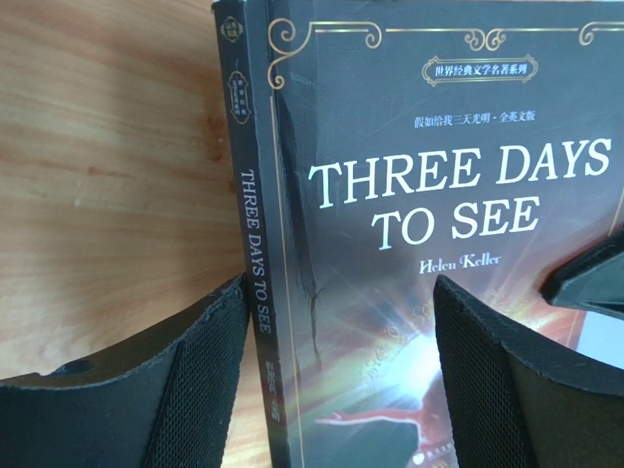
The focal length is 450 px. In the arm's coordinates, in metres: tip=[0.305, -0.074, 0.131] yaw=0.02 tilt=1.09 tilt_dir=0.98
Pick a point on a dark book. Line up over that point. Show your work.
Dark book: pixel (443, 121)
Where the gripper would land: (341, 285)
Gap right in the picture ≈ 0.011 m
Gap up in the picture ≈ 0.052 m
Picture right, in the arm's axes = (cos(yaw), sin(yaw)) = (cos(0.02), sin(0.02)) = (1.000, 0.020)
Picture up, in the arm's axes = (-sin(yaw), cos(yaw)) = (-0.020, 1.000)
Move = gap right × picture right + gap up × picture up = 0.011 × (1.000, 0.020) + 0.052 × (-0.020, 1.000) = (0.010, 0.052) m
Target = tip + move = (0.305, -0.074) + (0.010, 0.052) = (0.315, -0.022) m
Distance to move = √(0.010² + 0.052²) = 0.053 m
Lined up to begin with (within 0.02 m)? 0.053 ≥ 0.02, so no
